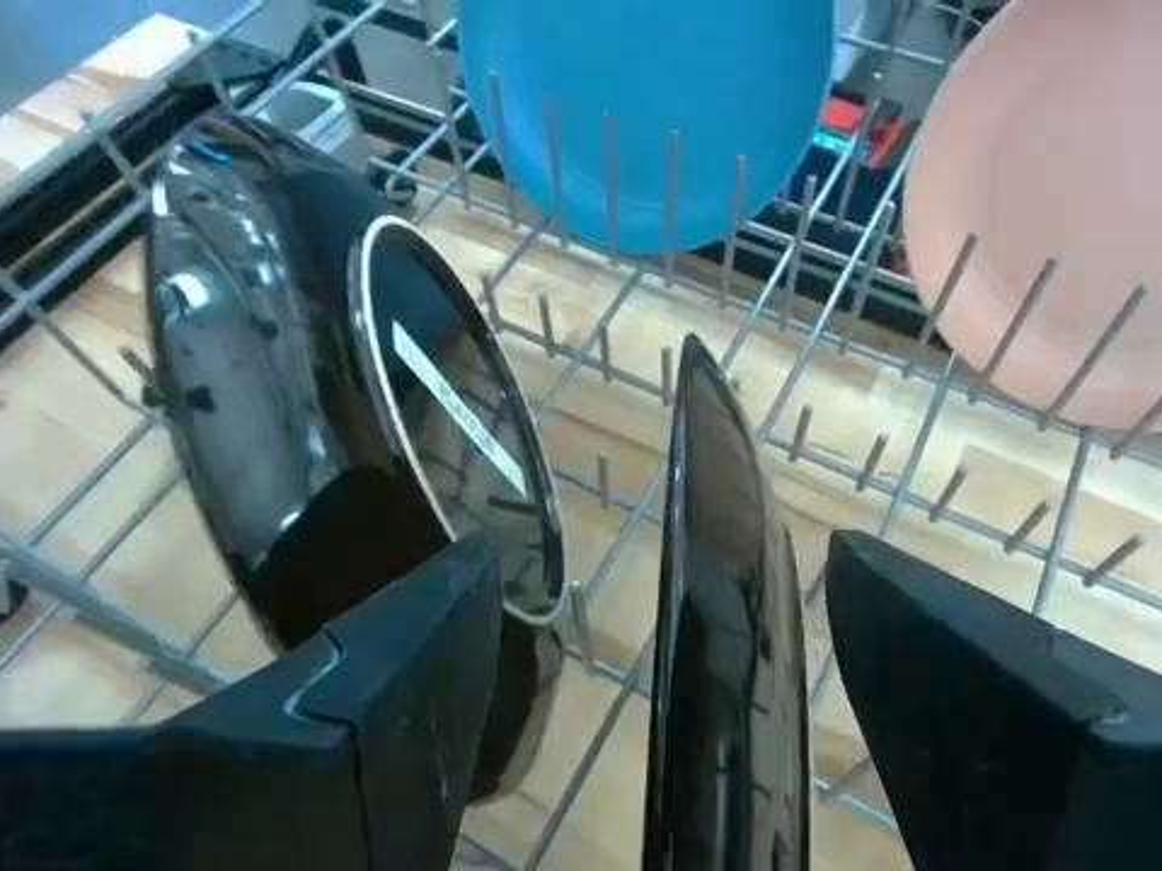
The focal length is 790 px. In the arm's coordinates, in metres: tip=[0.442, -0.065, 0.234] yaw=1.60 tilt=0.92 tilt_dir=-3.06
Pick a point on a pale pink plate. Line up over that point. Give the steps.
Pale pink plate: pixel (1155, 146)
Spot straight below the gripper: (681, 795)
Error right in the picture ~ 0.193 m
Error up in the picture ~ 0.215 m
Picture right, in the arm's axes = (cos(yaw), sin(yaw)) = (cos(1.60), sin(1.60)) = (-0.029, 1.000)
Picture up, in the arm's axes = (-sin(yaw), cos(yaw)) = (-1.000, -0.029)
Move = error right * picture right + error up * picture up = 0.193 * (-0.029, 1.000) + 0.215 * (-1.000, -0.029) = (-0.221, 0.187) m
Goal = tip + move = (0.442, -0.065) + (-0.221, 0.187) = (0.221, 0.122) m
Distance to move = sqrt((-0.221)**2 + 0.187**2) = 0.289 m
Already lined up (within 0.02 m)? 0.289 >= 0.02, so no
